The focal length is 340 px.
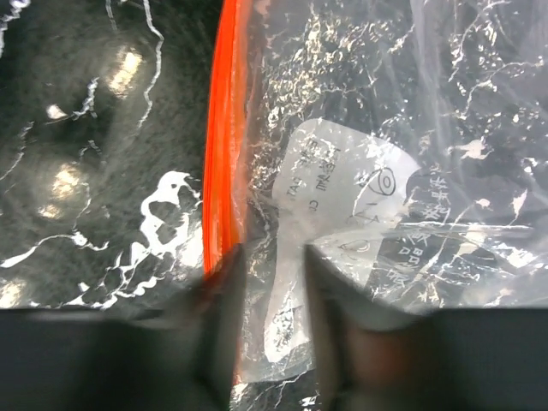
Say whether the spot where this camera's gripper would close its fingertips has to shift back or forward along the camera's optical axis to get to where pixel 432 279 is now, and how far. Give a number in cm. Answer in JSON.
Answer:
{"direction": "forward", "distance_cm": 3.3}

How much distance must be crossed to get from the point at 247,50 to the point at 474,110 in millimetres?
110

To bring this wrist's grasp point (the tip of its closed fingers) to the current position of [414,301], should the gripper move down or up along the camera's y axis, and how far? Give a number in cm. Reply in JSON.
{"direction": "down", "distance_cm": 3.2}

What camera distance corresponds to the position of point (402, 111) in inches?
6.08

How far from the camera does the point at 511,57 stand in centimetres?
15.2

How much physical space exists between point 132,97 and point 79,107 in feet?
0.074

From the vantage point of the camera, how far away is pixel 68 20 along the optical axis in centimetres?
13.0

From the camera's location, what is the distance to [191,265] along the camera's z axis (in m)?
0.167

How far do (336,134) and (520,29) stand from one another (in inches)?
3.70

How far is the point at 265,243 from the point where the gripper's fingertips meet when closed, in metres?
0.017

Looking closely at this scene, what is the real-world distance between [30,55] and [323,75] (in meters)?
0.119

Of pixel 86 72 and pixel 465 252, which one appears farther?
pixel 465 252

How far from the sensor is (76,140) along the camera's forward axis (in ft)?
0.472

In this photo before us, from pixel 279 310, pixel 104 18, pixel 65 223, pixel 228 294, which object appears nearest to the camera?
pixel 228 294

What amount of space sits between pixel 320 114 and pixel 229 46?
4.8 cm

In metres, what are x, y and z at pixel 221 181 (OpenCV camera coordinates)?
(-0.025, -0.012, 0.150)

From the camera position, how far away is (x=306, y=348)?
185mm

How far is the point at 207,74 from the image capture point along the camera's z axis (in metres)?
0.141

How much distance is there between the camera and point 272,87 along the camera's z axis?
14.5 cm

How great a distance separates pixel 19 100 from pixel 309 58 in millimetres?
122

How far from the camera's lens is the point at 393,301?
0.183 m

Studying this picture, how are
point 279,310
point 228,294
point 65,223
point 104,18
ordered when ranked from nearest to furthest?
point 228,294, point 104,18, point 65,223, point 279,310

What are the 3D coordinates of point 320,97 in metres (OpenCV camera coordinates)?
(0.019, -0.050, 0.149)

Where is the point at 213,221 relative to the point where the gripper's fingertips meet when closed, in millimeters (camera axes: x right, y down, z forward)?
(-28, -14, 5)

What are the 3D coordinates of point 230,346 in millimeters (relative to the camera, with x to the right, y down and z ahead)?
(-12, 36, 89)

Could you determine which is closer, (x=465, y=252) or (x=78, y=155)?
(x=78, y=155)

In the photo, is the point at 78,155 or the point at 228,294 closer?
the point at 228,294
